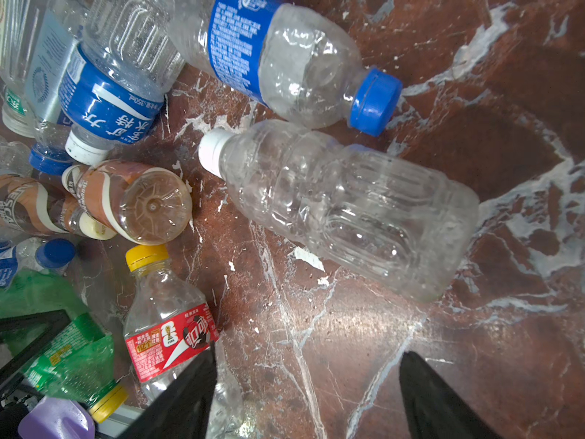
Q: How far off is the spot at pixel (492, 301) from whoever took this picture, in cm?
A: Estimated at 13.8 cm.
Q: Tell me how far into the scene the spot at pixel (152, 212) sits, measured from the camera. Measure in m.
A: Close to 0.197 m.
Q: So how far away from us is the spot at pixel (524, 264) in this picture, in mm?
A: Somewhere near 131 mm.
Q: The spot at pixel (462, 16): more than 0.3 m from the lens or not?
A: no
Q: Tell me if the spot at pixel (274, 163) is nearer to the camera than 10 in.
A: yes
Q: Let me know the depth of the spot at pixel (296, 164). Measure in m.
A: The camera is 0.125 m from the spot at pixel (296, 164).
